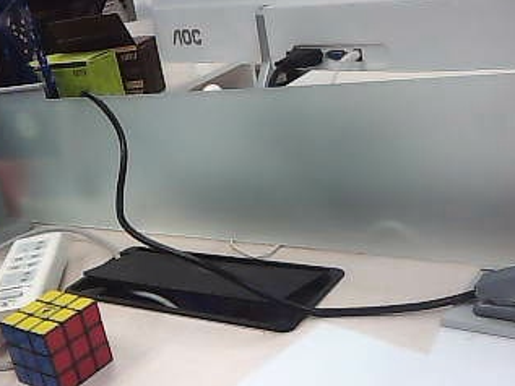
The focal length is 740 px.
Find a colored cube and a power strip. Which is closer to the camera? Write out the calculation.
Colored cube: pixel (57, 341), depth ≈ 57.1 cm
Power strip: pixel (31, 268), depth ≈ 73.3 cm
Depths: 57.1 < 73.3
Closer: colored cube
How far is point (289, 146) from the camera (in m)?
0.707
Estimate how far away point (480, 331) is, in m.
0.549
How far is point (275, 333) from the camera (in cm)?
60.6
